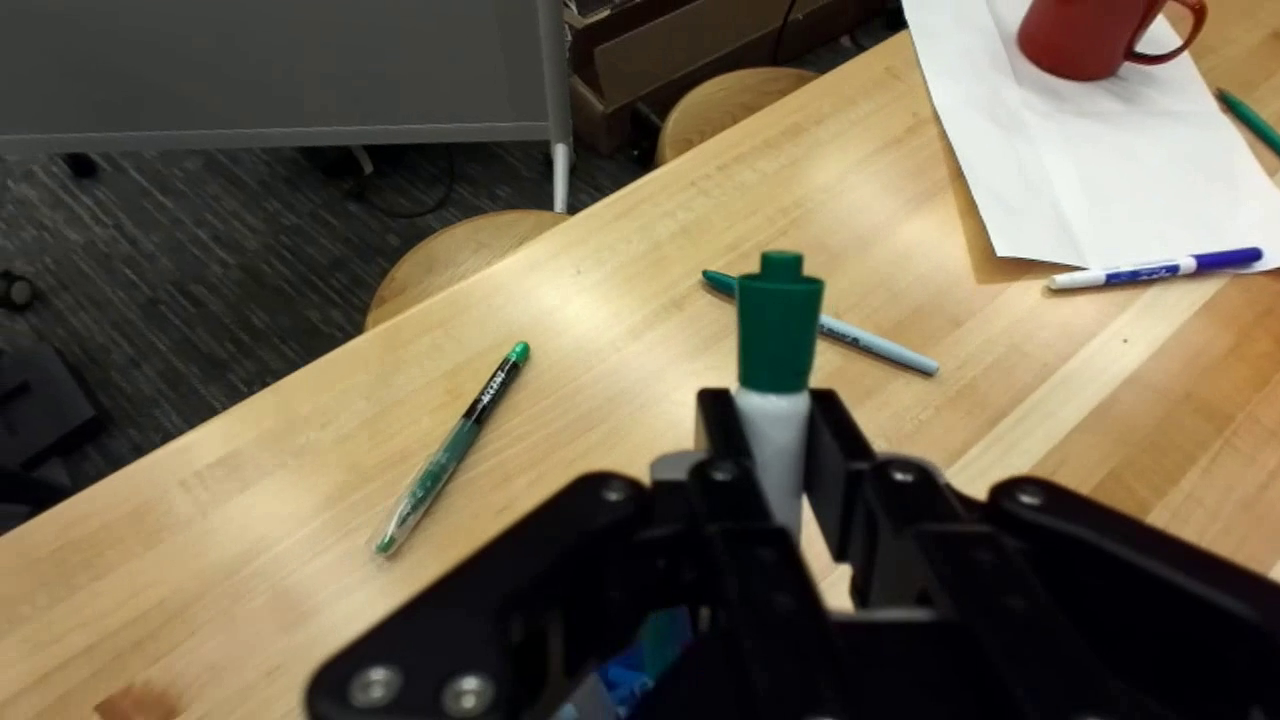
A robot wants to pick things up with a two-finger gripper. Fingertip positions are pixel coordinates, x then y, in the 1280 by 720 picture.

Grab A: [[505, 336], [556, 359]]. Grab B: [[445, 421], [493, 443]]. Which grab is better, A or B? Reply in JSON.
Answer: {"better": "B", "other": "slips"}

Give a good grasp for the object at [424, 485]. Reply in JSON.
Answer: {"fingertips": [[434, 430], [487, 458]]}

